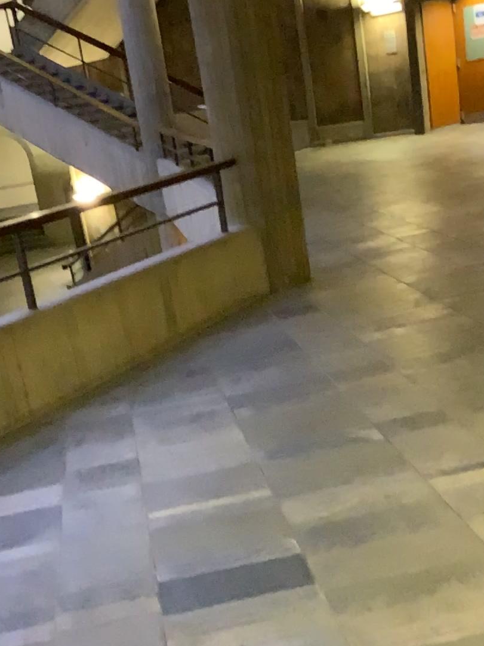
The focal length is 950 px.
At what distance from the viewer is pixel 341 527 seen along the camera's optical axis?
2.97 metres

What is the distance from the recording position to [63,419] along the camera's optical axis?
14.7 ft

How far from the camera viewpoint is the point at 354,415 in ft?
12.7

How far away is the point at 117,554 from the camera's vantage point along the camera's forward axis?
9.97 ft

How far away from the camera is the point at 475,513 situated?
115 inches

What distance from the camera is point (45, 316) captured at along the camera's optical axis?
4.69 meters

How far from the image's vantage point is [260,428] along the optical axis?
12.8 ft

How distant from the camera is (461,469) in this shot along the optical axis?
10.6 ft

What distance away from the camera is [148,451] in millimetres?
3871

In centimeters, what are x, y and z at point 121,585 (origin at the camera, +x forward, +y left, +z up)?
(283, 36, -79)
